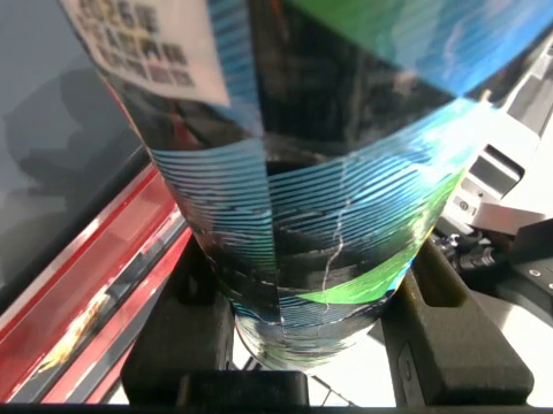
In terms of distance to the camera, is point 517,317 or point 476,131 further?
point 517,317

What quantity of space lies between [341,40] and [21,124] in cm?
19.2

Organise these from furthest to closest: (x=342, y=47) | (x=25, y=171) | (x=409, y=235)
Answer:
1. (x=25, y=171)
2. (x=409, y=235)
3. (x=342, y=47)

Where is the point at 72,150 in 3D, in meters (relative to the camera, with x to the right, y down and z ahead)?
(-0.100, -0.028, 0.181)

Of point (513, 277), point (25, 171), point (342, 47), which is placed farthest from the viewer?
point (513, 277)

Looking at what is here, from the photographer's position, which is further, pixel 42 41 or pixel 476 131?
pixel 42 41

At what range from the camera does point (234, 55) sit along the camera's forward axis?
3.7cm

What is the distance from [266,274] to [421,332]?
0.112 ft

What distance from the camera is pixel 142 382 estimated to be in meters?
0.065

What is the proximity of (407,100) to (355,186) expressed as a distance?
0.013 metres

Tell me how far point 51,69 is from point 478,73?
209 mm

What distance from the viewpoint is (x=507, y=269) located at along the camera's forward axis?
0.326 m

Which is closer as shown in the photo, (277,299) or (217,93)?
(217,93)

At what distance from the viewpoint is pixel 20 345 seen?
0.172 metres

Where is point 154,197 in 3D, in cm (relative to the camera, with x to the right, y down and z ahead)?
(-6.6, -0.5, 20.4)

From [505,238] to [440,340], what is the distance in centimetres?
33.6

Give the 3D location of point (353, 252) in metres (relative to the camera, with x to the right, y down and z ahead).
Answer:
(0.013, 0.008, 0.063)

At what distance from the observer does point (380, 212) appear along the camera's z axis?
0.180 ft

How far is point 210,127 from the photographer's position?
1.74 inches

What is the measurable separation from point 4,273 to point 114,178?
64 mm

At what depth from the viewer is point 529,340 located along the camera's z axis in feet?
1.054

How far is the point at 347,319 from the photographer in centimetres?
8.6

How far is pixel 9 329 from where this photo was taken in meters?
0.164
